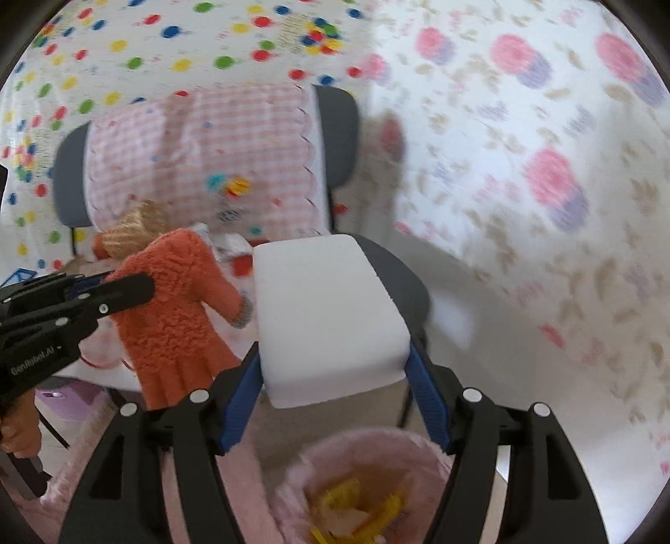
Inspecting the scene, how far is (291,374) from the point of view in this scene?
0.096 m

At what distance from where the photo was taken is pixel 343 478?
0.390 meters

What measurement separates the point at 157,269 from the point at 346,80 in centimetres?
82.0

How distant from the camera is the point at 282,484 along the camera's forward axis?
0.274m

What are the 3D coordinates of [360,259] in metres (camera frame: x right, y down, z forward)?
(0.016, -0.014, 0.154)

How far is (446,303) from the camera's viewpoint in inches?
24.53

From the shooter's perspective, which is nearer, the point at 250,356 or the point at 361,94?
the point at 250,356

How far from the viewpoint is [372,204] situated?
836 millimetres

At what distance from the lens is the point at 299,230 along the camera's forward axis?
56.1cm

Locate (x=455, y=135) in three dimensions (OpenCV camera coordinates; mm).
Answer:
(278, -338, 473)

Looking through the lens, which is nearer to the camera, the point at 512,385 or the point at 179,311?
the point at 179,311

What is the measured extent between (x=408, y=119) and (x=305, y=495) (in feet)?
2.881

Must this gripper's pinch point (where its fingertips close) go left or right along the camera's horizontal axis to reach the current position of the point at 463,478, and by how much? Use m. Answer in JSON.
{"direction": "right", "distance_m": 0.029}

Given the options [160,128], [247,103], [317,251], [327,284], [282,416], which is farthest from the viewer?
[282,416]

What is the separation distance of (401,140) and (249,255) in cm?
53.6

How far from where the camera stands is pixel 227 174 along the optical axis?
0.469 meters

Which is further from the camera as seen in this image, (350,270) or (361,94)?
(361,94)

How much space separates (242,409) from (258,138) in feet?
1.747

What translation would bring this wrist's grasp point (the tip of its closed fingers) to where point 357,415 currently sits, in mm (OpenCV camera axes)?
(64, 336, 529)

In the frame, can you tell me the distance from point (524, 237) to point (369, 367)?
0.469m

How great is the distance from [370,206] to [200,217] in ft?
1.827

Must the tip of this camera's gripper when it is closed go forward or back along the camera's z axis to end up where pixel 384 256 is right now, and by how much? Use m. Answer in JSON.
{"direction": "forward", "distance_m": 0.318}

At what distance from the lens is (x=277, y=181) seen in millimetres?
512

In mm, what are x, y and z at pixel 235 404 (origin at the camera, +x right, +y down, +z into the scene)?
(-33, 41, 76)

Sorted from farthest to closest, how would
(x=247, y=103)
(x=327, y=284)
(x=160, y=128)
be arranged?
(x=247, y=103), (x=160, y=128), (x=327, y=284)

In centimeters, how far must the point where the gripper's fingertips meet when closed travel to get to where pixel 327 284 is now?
3.7

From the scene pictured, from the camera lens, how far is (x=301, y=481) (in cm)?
29.1
